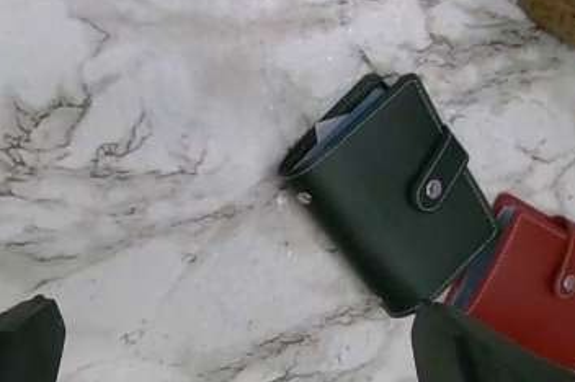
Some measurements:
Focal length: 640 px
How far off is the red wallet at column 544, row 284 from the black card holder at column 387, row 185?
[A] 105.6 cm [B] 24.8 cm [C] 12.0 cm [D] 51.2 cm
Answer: [C] 12.0 cm
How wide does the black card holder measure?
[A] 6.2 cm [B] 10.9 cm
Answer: [B] 10.9 cm
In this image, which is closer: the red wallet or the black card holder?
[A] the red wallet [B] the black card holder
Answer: [B] the black card holder
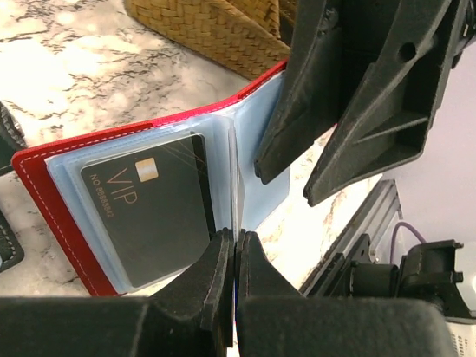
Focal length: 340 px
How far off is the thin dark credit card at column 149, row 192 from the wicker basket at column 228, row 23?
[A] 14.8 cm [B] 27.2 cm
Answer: [A] 14.8 cm
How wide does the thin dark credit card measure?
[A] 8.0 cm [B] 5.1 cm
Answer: [B] 5.1 cm
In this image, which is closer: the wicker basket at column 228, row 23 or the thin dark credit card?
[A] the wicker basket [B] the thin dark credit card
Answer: [B] the thin dark credit card
